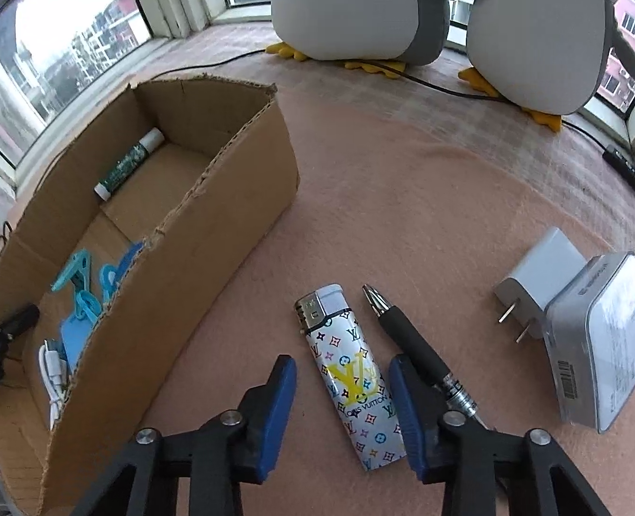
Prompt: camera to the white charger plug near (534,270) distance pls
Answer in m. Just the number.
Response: 0.106

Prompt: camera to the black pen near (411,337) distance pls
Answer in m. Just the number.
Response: 0.116

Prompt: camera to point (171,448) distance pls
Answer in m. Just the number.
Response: 0.061

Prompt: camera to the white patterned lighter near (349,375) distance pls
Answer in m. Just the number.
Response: 0.111

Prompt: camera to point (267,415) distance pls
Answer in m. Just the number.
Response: 0.075

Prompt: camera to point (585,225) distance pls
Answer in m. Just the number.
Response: 0.135

